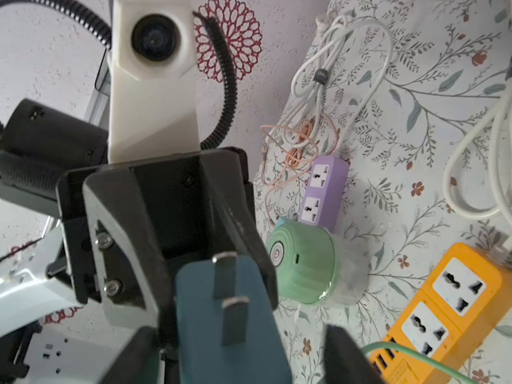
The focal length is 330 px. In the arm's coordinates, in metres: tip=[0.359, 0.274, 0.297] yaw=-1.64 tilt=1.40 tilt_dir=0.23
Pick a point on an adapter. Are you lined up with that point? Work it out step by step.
Adapter: pixel (226, 345)
Going straight down, the gripper lands at: (242, 347)
Error right in the picture ~ 0.011 m (as if seen from straight overhead; perspective puts the point's pixel left of the landing spot)
Error up in the picture ~ -0.004 m
Picture right, in the arm's axes = (cos(yaw), sin(yaw)) = (cos(-1.64), sin(-1.64)) = (-0.069, -0.998)
Picture up, in the arm's axes = (-sin(yaw), cos(yaw)) = (0.998, -0.069)
Move = error right * picture right + error up * picture up = 0.011 * (-0.069, -0.998) + (-0.004) * (0.998, -0.069) = (-0.005, -0.011) m
Goal = tip + move = (0.359, 0.274) + (-0.005, -0.011) = (0.354, 0.263) m
Distance to move = sqrt((-0.005)**2 + (-0.011)**2) = 0.012 m
Lined up (within 0.02 m)? 0.012 < 0.02, so yes
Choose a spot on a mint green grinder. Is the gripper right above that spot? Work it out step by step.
Mint green grinder: pixel (297, 264)
Going straight down, the gripper lands at: (242, 347)
Error right in the picture ~ -0.166 m (as if seen from straight overhead; perspective puts the point's pixel right of the landing spot)
Error up in the picture ~ 0.145 m
Picture right, in the arm's axes = (cos(yaw), sin(yaw)) = (cos(-1.64), sin(-1.64)) = (-0.069, -0.998)
Picture up, in the arm's axes = (-sin(yaw), cos(yaw)) = (0.998, -0.069)
Move = error right * picture right + error up * picture up = -0.166 * (-0.069, -0.998) + 0.145 * (0.998, -0.069) = (0.156, 0.156) m
Goal = tip + move = (0.359, 0.274) + (0.156, 0.156) = (0.515, 0.430) m
Distance to move = sqrt(0.156**2 + 0.156**2) = 0.221 m
Lined up (within 0.02 m)? 0.221 >= 0.02, so no
